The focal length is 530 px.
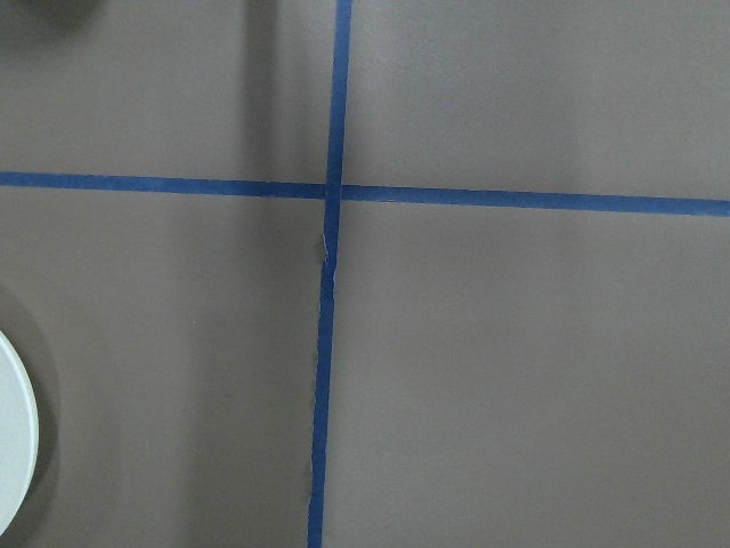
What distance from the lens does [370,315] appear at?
34.5 centimetres

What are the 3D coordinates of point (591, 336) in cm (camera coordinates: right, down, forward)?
(14.3, 4.1, 33.5)

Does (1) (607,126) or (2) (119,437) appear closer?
(1) (607,126)

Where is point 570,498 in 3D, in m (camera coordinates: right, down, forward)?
(0.131, 0.145, 0.338)

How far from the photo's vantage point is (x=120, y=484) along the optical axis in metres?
0.36

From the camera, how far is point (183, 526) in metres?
0.36

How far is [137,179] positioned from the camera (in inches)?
13.97

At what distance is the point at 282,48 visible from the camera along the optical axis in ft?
1.14

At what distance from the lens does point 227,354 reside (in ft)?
1.16

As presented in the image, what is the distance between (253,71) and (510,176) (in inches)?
7.13

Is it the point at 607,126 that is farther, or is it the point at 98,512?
the point at 98,512

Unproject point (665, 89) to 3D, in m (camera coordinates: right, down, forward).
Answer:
(0.188, -0.115, 0.330)

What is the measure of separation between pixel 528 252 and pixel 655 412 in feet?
0.42

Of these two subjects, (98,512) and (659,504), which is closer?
(659,504)

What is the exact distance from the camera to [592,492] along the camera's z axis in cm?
33.7

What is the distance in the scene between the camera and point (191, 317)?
0.35 meters

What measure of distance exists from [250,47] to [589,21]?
0.22 m

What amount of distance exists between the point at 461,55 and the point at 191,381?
0.913 feet

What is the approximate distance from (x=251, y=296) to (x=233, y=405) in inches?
2.93

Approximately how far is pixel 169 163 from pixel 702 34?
35.1cm

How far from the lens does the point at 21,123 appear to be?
360mm
